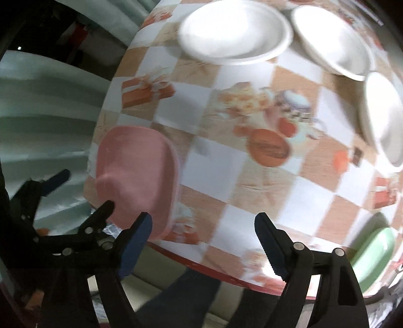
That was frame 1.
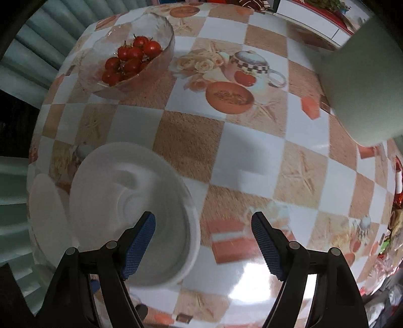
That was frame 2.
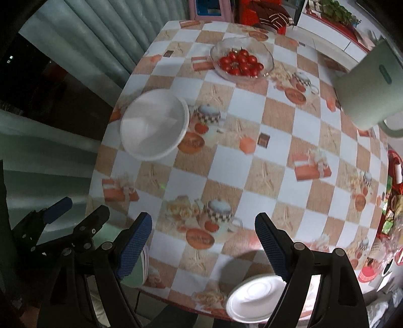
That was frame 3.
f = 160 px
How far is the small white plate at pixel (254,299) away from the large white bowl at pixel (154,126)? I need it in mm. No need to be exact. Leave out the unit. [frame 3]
387

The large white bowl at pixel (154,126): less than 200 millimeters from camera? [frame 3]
No

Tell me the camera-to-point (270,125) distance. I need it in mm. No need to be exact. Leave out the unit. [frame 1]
143

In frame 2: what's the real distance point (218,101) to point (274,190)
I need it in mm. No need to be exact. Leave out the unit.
95

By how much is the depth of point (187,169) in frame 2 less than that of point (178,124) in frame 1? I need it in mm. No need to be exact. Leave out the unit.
39

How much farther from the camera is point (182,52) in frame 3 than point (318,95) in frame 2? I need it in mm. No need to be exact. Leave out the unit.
152

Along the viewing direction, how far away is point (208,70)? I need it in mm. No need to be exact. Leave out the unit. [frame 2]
136

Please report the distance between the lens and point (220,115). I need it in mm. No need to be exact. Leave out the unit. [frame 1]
156

